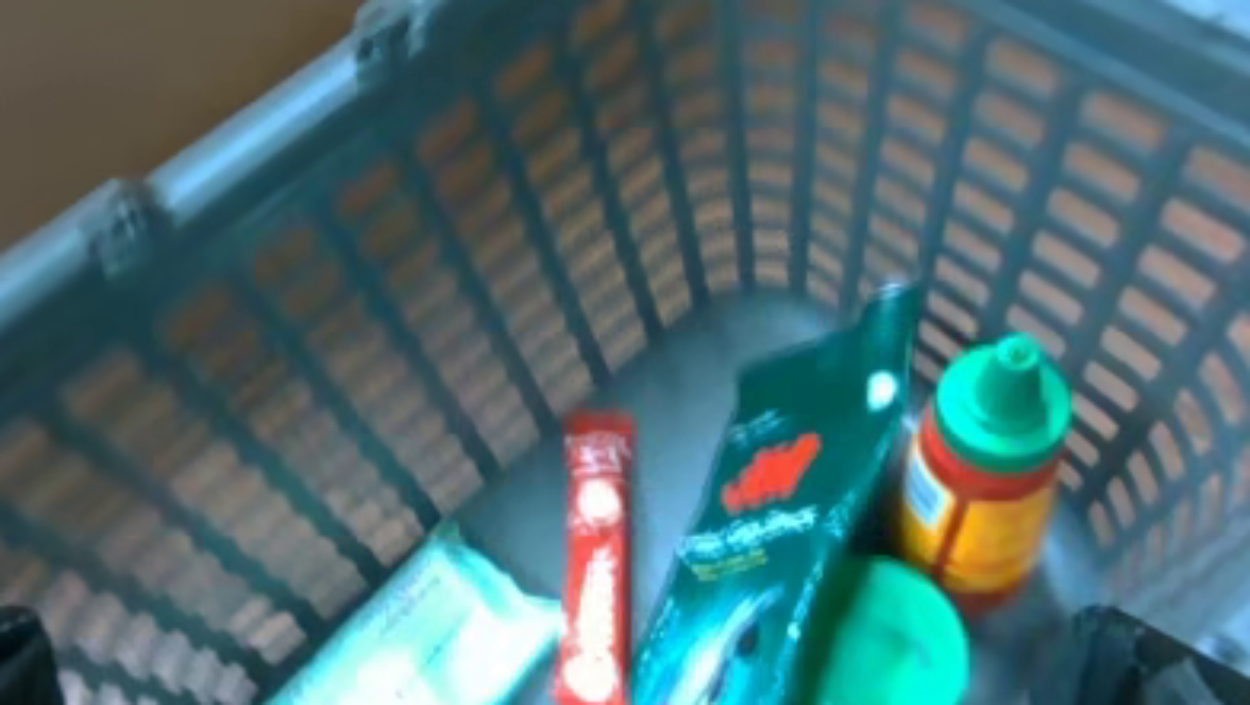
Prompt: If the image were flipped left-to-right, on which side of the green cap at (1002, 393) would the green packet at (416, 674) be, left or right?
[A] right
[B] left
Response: A

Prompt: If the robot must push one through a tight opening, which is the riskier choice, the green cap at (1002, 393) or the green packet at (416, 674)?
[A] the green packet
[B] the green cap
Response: A

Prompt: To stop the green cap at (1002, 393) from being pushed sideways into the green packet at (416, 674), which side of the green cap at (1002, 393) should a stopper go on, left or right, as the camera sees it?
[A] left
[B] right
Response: A

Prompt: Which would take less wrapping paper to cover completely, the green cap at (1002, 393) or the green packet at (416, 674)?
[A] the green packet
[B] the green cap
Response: B

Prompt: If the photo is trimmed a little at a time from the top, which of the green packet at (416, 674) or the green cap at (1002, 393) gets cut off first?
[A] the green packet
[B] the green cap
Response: B

